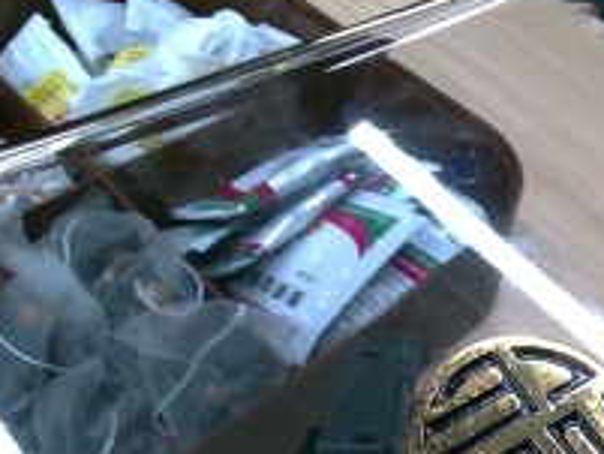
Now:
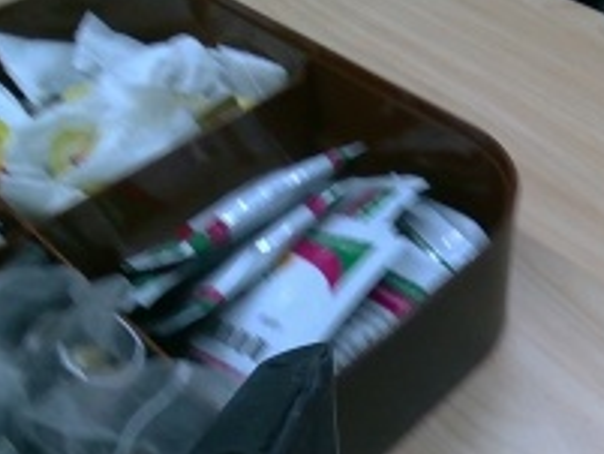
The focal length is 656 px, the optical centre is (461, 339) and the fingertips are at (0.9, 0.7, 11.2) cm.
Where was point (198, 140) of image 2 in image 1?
[243, 110]
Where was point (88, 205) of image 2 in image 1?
[144, 159]
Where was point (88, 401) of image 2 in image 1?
[159, 329]
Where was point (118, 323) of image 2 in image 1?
[183, 267]
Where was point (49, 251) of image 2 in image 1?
[117, 198]
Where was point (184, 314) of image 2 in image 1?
[230, 261]
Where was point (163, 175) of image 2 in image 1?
[210, 138]
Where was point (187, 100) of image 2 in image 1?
[233, 72]
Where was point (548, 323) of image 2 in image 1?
[531, 297]
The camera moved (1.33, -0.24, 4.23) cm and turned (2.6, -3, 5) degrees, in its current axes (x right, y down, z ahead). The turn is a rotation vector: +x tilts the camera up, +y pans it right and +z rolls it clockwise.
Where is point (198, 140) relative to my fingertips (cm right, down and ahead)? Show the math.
Match in image 1: (243, 110)
Lens distortion: small
Corrected for the turn = (243, 110) rotated by (-2.6, 3, -5) degrees = (266, 164)
Parallax in x = 266 - 198 = 68 px
Pixels from centre = 266 - 461 = -195 px
Depth = (focal length · move right - pixels from centre · move ahead) / parallax = (656 · 1.33 - (-195) · 4.23) / 68 = (872.48 - (-824.85)) / 68 = 1697.33 / 68 = 25.0 cm
Right of the camera = (x - centre x) · depth / focal length = (198 - 461) · 25.0 / 656 = -10.0 cm
Down from the camera = (y - centre y) · depth / focal length = (140 - 339) · 25.0 / 656 = -7.6 cm
Offset = (right, down, depth) - fingertips = (-10.0, -7.6, 25.0) - (0.9, 0.7, 11.2) = (-10.9, -8.3, 13.8) cm
Between the fingers? no
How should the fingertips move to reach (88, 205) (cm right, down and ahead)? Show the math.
Match in image 1: (144, 159)
Lens distortion: small
Corrected for the turn = (144, 159) rotated by (-2.6, 3, -5) degrees = (176, 220)
Parallax in x = 176 - 88 = 88 px
Pixels from centre = 176 - 461 = -285 px
Depth = (focal length · move right - pixels from centre · move ahead) / parallax = (656 · 1.33 - (-285) · 4.23) / 88 = (872.48 - (-1205.55)) / 88 = 2078.03 / 88 = 23.6 cm
Right of the camera = (x - centre x) · depth / focal length = (88 - 461) · 23.6 / 656 = -13.4 cm
Down from the camera = (y - centre y) · depth / focal length = (205 - 339) · 23.6 / 656 = -4.8 cm
Offset = (right, down, depth) - fingertips = (-13.4, -4.8, 23.6) - (0.9, 0.7, 11.2) = (-14.3, -5.5, 12.4) cm
Between the fingers? no
